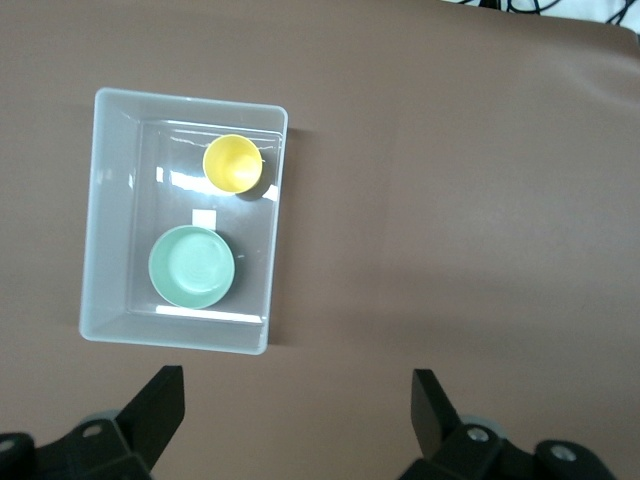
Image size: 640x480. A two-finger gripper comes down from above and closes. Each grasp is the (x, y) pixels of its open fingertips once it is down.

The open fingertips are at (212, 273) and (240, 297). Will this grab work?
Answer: Yes

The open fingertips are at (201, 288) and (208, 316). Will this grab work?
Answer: No

